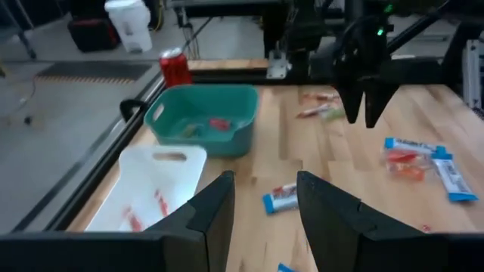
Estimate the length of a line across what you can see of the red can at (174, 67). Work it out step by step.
Physical size ≈ 6.0 cm
Edge pixels: (162, 70), (187, 64)
Size in pixels = √((187 - 162)² + (70 - 64)²) = 26 px
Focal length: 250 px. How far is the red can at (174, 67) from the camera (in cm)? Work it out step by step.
Distance from the camera = focal length × physical size / size in pixels = 250 × 6.0 / 26 = 57.7 cm
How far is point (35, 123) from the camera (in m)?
2.220
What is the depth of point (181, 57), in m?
0.574
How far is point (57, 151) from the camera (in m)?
1.896
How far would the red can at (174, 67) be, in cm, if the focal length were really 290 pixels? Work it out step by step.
Distance from the camera = focal length × physical size / size in pixels = 290 × 6.0 / 26 = 66.9 cm
